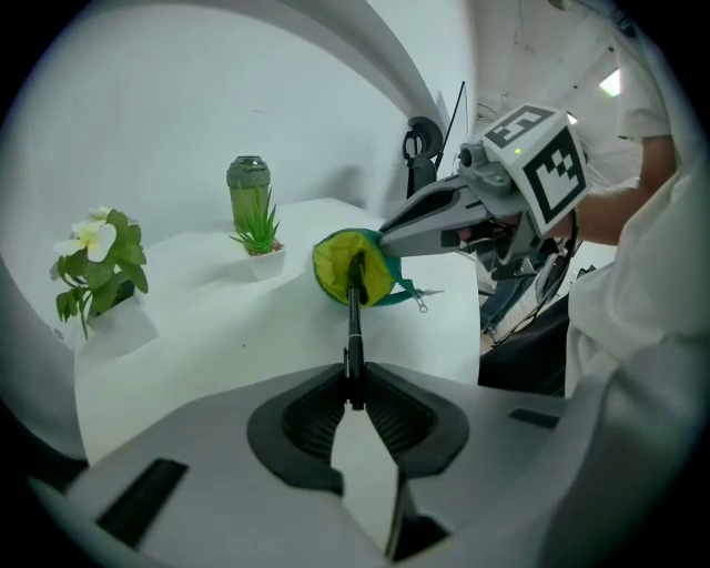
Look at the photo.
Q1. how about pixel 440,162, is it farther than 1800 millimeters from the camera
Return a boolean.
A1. false

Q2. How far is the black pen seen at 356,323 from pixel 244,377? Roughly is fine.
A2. 118 millimeters

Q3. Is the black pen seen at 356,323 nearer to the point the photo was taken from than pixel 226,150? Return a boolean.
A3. true

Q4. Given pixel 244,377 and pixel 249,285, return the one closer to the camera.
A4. pixel 244,377

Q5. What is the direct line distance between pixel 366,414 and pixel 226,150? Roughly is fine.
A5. 623 millimeters

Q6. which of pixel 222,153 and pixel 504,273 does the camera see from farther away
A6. pixel 222,153

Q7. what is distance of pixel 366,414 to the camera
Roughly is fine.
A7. 130 millimeters

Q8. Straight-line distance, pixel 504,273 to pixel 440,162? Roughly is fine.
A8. 1274 millimeters

